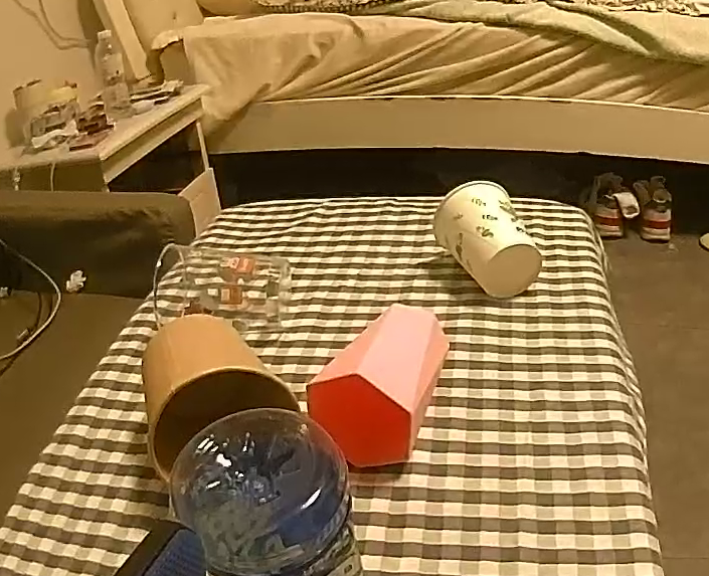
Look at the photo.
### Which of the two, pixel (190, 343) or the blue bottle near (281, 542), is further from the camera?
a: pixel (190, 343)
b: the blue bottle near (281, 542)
a

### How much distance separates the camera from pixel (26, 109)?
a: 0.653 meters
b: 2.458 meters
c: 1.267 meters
c

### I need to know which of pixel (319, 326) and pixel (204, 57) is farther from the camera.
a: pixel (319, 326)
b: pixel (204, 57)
b

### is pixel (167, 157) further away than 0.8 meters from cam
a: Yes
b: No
a

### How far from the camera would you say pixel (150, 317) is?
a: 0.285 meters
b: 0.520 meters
b

